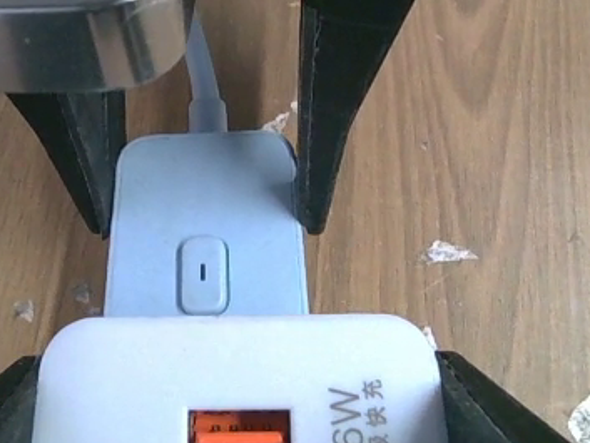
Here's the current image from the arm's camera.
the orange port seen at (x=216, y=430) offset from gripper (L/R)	0.3 centimeters to the left
